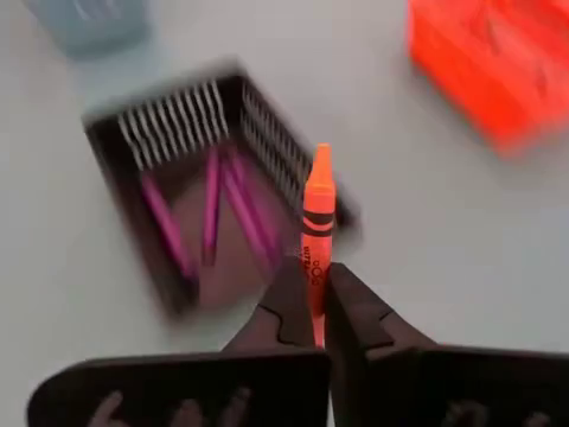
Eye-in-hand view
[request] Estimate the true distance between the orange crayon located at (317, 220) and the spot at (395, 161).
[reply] roughly 21.4 cm
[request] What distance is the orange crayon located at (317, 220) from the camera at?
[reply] roughly 9.5 cm
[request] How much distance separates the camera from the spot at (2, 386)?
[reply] roughly 20.4 cm
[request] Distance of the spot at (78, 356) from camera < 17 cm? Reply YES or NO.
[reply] NO
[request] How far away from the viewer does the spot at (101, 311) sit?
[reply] roughly 22.8 cm
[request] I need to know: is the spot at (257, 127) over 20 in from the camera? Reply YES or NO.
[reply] NO
